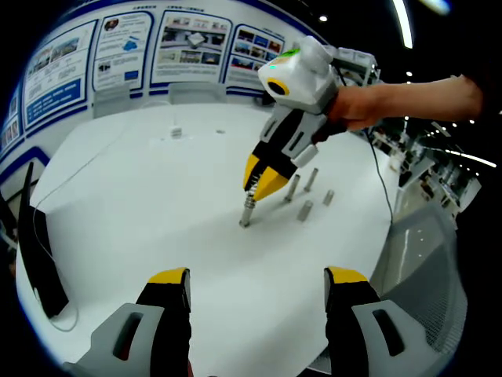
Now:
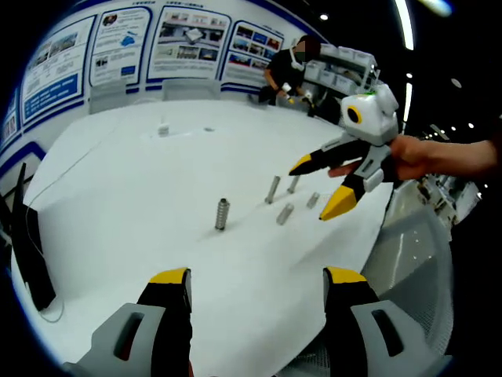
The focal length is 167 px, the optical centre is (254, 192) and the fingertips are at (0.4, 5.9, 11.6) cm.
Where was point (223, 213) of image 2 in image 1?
[249, 210]
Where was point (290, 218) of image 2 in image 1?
[310, 215]
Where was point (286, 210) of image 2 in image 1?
[306, 208]
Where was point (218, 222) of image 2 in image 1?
[244, 218]
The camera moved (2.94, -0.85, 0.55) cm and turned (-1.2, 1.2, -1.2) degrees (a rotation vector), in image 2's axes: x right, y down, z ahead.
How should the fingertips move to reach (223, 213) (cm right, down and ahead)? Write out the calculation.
In image 1: (249, 210)
Lens distortion: small
With the camera's turn undone = (249, 210) rotated by (1.2, -1.2, 1.2) degrees = (245, 206)
Disparity in x = 245 - 223 = 22 px
Pixels from centre = 245 - 254 = -9 px
Depth = (focal length × move right - pixels from centre × move ahead) / disparity = (167 × 2.94 - (-9) × 0.55) / 22 = (490.98 - (-4.95)) / 22 = 495.93 / 22 = 22.5 cm
Right of the camera = (x - centre x) × depth / focal length = (223 - 254) × 22.5 / 167 = -4.2 cm
Down from the camera = (y - centre y) × depth / focal length = (213 - 192) × 22.5 / 167 = 2.8 cm
From the fingertips = (right, down, depth) - fingertips = (-4.2, 2.8, 22.5) - (0.4, 5.9, 11.6) = (-4.6, -3.1, 10.9) cm
Between the fingers? no
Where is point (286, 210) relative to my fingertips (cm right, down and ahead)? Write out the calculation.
In image 1: (306, 208)
Lens distortion: small
With the camera's turn undone = (306, 208) rotated by (1.2, -1.2, 1.2) degrees = (302, 205)
Disparity in x = 302 - 286 = 16 px
Pixels from centre = 302 - 254 = 48 px
Depth = (focal length × move right - pixels from centre × move ahead) / disparity = (167 × 2.94 - 48 × 0.55) / 16 = (490.98 - 26.4) / 16 = 464.58 / 16 = 29.0 cm
Right of the camera ≈ 5.7 cm
Down from the camera ≈ 3.3 cm
From the fingertips = (right, down, depth) - fingertips = (5.7, 3.3, 29.0) - (0.4, 5.9, 11.6) = (5.3, -2.6, 17.4) cm
Between the fingers? no
